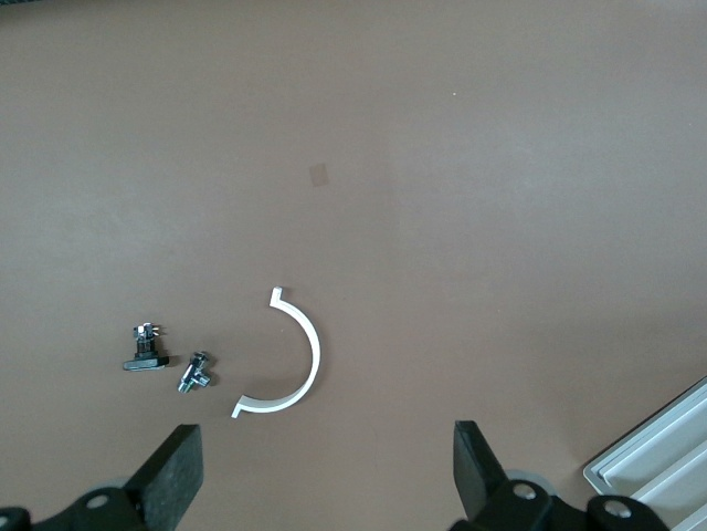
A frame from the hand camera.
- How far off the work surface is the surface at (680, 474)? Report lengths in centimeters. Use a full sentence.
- Measured up from the work surface, the surface at (680, 474) is at 9.3 cm.
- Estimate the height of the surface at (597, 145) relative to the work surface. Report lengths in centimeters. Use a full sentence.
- Relative to the work surface, the height of the surface at (597, 145) is 0.0 cm.
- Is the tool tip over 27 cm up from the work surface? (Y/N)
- Y
